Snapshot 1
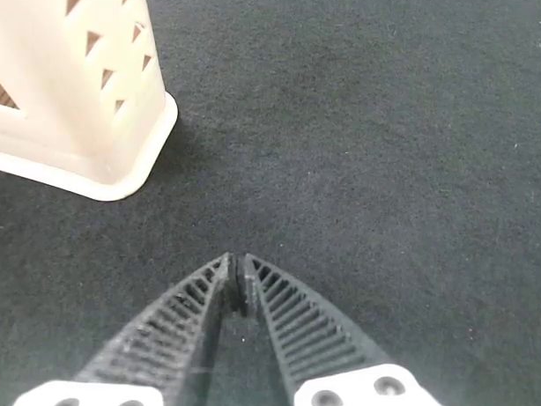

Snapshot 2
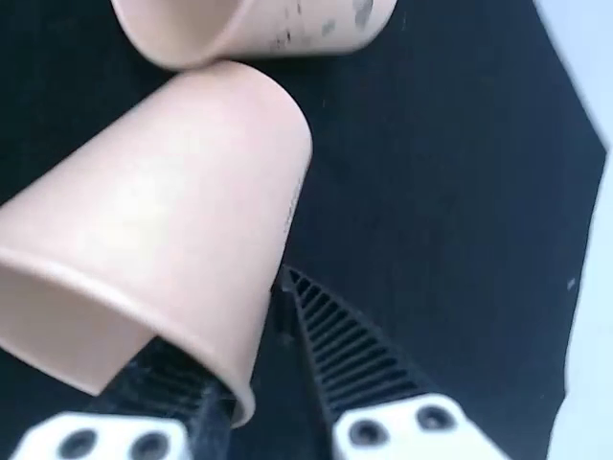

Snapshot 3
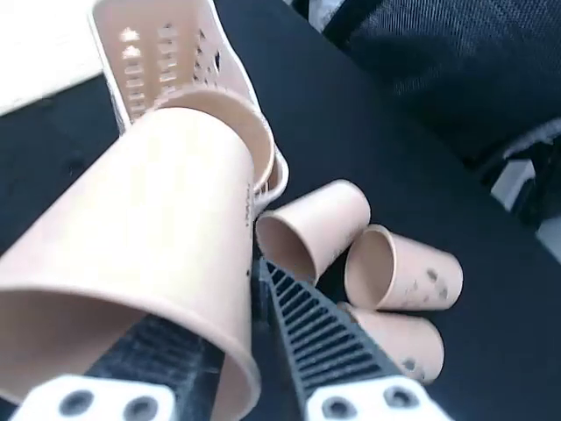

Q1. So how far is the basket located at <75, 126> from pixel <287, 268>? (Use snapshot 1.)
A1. Somewhere around 9.9 cm.

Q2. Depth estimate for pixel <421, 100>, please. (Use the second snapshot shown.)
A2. I'd say 27.3 cm.

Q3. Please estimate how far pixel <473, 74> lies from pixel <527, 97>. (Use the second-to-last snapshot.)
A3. It comes to 9.0 cm.

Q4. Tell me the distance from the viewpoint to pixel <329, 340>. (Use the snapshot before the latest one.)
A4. About 10.1 cm from the camera.

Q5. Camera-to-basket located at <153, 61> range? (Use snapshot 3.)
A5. It's 29.0 cm away.

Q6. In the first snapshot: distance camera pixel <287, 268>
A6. About 17.2 cm from the camera.

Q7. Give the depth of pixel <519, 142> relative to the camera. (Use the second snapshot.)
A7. 36.1 cm.

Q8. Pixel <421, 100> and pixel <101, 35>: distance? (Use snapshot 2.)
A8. I'd say 18.8 cm.

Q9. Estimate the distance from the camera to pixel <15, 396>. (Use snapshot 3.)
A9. I'd estimate 12.0 cm.

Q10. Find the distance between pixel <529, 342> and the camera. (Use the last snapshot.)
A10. It's 41.0 cm away.

